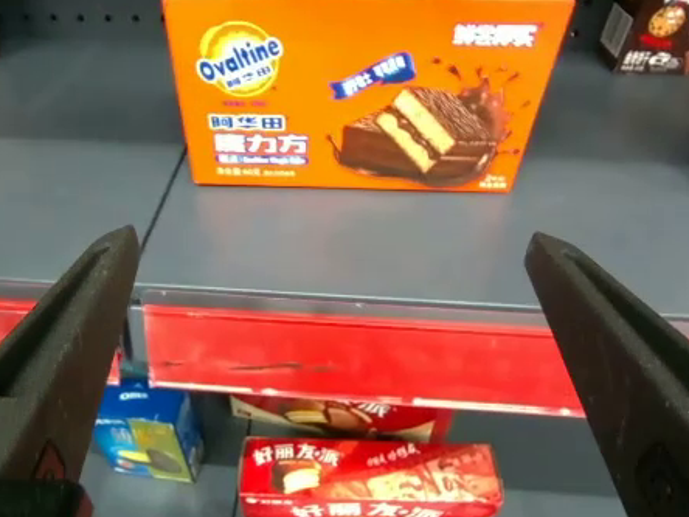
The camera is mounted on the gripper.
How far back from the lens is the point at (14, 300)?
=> 218 mm
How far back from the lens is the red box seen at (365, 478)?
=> 440 mm
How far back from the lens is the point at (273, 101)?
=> 224 mm
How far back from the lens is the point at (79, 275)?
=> 96 mm
